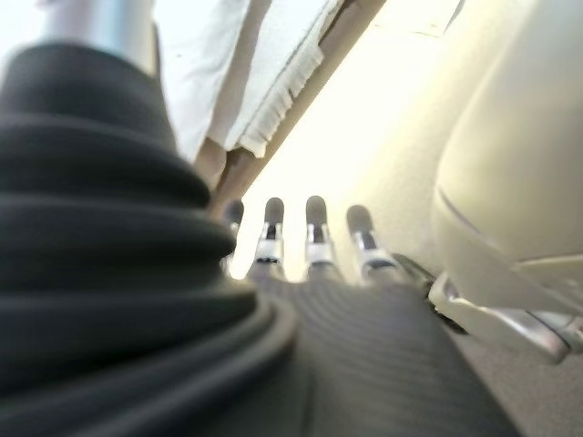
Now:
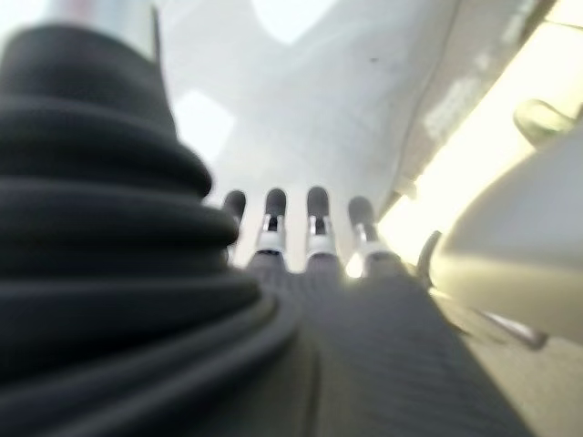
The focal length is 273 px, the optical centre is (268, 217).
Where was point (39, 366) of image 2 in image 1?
on the gripper
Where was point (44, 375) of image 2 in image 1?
on the gripper
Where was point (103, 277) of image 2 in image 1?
on the gripper
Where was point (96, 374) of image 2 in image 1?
on the gripper
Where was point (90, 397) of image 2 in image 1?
on the gripper
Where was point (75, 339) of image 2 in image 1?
on the gripper
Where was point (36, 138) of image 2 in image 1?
on the gripper
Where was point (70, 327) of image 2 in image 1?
on the gripper
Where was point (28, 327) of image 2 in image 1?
on the gripper
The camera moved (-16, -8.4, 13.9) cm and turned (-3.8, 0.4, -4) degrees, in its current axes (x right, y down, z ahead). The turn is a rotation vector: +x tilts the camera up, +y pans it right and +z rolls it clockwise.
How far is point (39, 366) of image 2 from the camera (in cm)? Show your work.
Match in image 1: it moves with the camera, so can't triangulate
Estimated depth ≈ 3.8 cm
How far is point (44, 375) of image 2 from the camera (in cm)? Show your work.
Match in image 1: it moves with the camera, so can't triangulate
Estimated depth ≈ 3.9 cm
